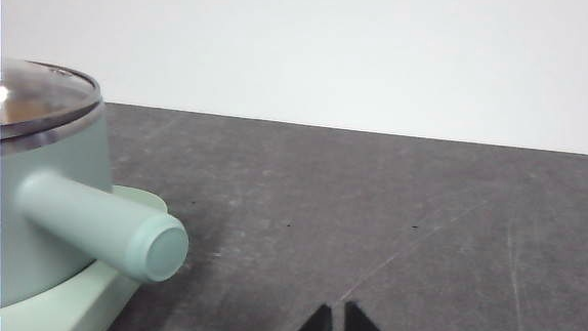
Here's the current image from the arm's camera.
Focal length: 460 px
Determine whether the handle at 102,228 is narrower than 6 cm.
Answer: yes
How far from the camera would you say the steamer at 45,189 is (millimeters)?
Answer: 222
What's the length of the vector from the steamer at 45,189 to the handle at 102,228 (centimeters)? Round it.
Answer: 5
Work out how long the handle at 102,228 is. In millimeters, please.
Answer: 87
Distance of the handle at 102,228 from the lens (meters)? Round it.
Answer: 0.20
